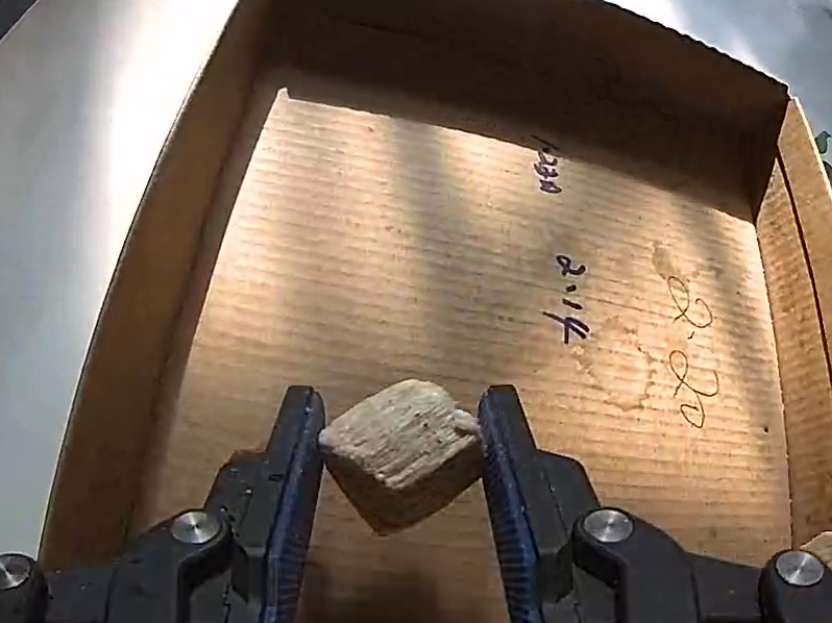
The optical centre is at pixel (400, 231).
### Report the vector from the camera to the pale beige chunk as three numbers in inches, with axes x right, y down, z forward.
(0.0, 1.5, 4.3)

